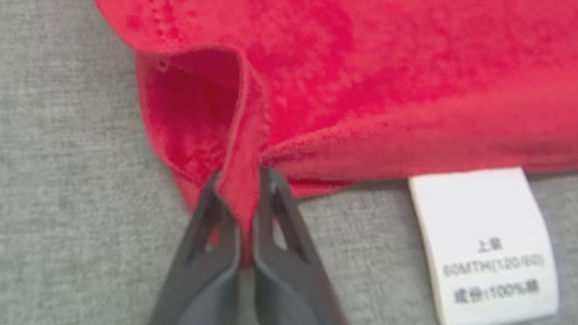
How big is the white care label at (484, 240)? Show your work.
Actual span: about 3.2 cm
Endpoints: (470, 171), (503, 324)
Apparent span = sqrt((503 - 470)^2 + (324 - 171)^2) = 157 px
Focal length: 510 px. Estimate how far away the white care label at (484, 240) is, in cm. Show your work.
Depth = focal length * actual span / apparent span = 510 * 3.2 / 157 = 10.4 cm
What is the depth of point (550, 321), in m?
0.10
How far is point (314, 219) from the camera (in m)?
0.11
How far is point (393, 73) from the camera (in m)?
0.12
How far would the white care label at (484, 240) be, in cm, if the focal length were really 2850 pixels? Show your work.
Depth = focal length * actual span / apparent span = 2850 * 3.2 / 157 = 58.1 cm
